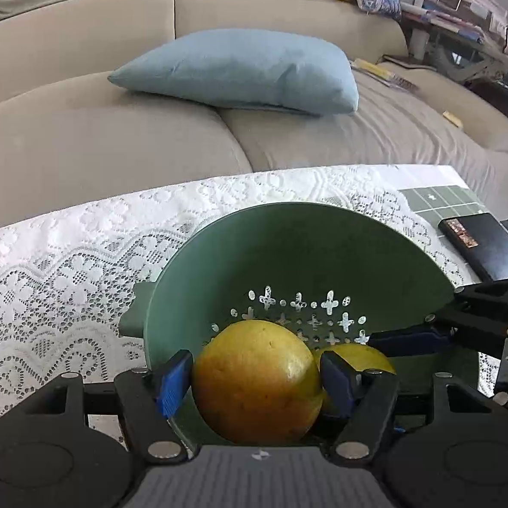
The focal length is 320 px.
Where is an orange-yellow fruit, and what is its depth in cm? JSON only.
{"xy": [256, 388], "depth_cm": 12.2}
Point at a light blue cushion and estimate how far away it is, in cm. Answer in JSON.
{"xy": [228, 68], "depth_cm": 45.8}
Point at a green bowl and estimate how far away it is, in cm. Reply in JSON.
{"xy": [290, 264], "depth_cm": 25.6}
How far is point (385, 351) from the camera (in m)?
0.193
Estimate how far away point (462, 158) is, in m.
0.630
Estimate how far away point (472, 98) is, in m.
0.801
